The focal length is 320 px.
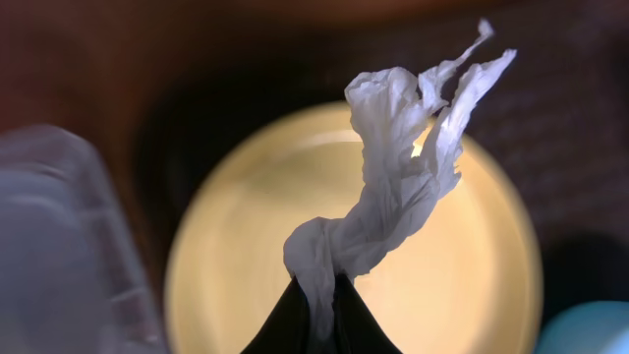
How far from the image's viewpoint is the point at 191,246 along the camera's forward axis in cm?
15.8

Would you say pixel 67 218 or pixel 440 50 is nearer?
pixel 67 218

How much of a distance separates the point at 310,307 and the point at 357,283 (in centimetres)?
10.7

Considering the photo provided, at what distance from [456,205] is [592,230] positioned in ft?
0.321

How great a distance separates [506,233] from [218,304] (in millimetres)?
160

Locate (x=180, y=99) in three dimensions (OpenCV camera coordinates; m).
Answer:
(-0.076, -0.043, 0.177)

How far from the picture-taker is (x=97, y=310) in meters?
0.164

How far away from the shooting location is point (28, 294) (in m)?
0.162

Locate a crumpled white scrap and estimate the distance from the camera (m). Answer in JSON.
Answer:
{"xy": [397, 192], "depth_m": 0.103}

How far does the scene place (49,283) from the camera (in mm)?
163

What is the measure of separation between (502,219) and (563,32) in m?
0.132

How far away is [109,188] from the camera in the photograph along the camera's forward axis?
17.0cm

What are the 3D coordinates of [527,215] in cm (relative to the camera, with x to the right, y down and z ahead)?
(13.0, 2.4, 19.6)

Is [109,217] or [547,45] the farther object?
[547,45]

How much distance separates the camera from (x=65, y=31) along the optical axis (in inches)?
6.78

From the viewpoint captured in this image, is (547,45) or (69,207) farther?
(547,45)

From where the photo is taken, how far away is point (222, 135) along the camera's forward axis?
0.178 m

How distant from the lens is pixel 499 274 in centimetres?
17.8
